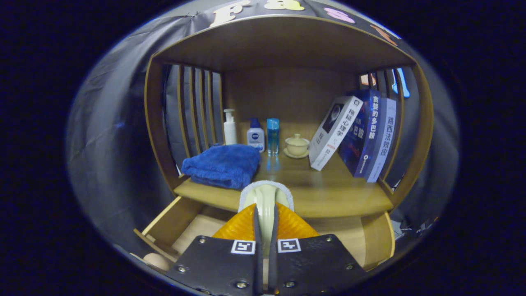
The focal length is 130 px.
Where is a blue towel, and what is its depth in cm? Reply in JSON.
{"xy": [224, 164], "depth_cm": 28.8}
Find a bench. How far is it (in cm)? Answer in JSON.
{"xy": [328, 193], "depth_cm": 26.9}
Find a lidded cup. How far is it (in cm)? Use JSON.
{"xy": [296, 146], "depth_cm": 40.5}
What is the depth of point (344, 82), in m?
0.367
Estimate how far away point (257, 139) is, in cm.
47.0
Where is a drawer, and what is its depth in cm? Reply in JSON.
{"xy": [172, 224], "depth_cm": 23.4}
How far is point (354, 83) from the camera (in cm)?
35.7
